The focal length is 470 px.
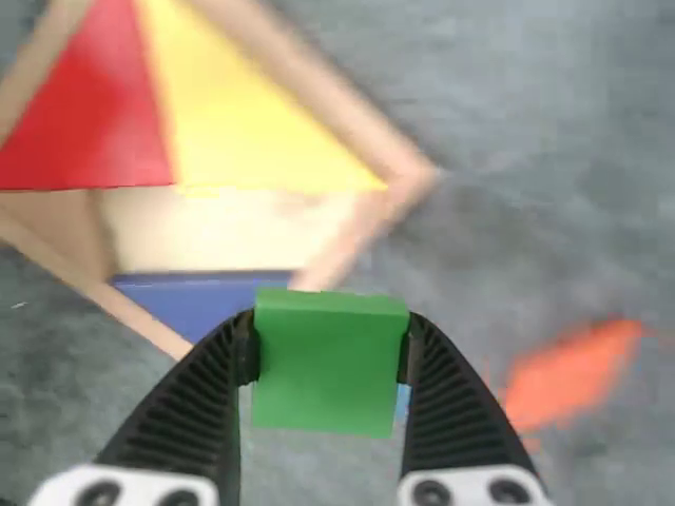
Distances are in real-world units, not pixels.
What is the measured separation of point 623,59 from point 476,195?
64mm

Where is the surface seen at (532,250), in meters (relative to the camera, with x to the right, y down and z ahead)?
(0.070, -0.001, 0.180)

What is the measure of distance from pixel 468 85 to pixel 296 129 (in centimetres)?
6.0

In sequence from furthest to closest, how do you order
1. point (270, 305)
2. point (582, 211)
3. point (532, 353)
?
point (532, 353), point (582, 211), point (270, 305)

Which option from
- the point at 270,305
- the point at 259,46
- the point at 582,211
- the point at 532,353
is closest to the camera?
the point at 270,305

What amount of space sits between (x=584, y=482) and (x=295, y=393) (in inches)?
6.66

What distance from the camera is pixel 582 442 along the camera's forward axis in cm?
21.0

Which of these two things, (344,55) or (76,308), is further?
(76,308)

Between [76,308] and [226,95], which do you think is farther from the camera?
[76,308]

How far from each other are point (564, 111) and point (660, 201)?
0.165 feet

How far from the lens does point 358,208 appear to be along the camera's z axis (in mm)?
167

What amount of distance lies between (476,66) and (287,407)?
0.12 m

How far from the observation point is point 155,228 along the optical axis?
176 mm

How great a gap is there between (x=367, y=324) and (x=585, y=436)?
0.15 meters

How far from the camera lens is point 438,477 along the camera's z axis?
74 millimetres

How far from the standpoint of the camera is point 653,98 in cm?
16.2

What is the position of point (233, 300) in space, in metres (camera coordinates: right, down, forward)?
(-0.043, 0.018, 0.178)

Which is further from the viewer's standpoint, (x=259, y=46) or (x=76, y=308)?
(x=76, y=308)

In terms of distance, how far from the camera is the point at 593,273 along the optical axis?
183mm

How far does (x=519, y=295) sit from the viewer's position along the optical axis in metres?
0.19

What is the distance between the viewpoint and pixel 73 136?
15.6cm

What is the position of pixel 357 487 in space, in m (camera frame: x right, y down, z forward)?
(0.004, 0.108, 0.219)

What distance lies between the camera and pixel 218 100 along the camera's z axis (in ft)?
0.51
